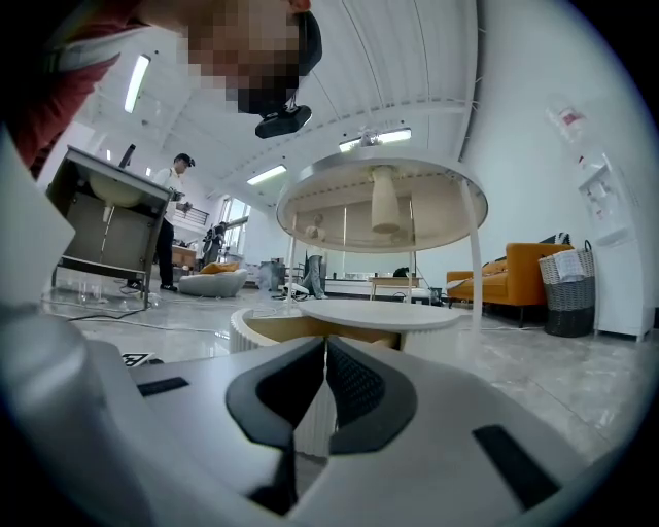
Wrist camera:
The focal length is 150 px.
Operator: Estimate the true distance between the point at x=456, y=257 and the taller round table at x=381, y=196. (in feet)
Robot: A string stretched from the point at x=456, y=257 to the taller round table at x=381, y=196 would measure 11.4 ft.
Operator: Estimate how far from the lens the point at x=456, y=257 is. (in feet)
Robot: The point at x=456, y=257 has a depth from the camera of 8.8 ft.
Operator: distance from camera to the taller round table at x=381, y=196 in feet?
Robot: The camera's distance to the taller round table at x=381, y=196 comes out to 0.9 ft.
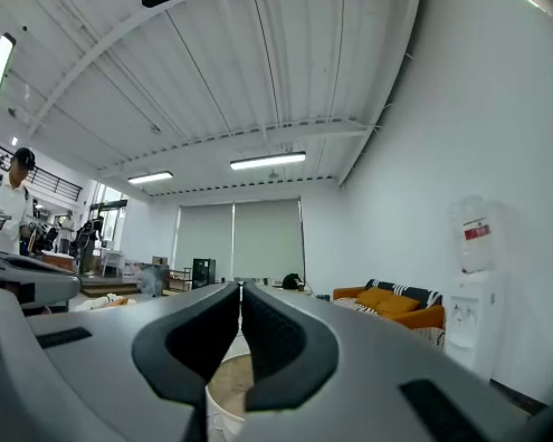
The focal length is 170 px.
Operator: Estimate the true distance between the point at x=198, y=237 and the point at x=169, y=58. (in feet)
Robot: A string stretched from the point at x=198, y=237 to the point at x=169, y=58 would measure 12.8 ft.
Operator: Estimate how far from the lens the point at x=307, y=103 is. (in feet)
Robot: The point at x=307, y=103 has a depth from the camera of 5.8 ft.
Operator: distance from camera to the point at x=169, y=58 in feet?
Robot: The camera's distance to the point at x=169, y=58 comes out to 3.1 ft.
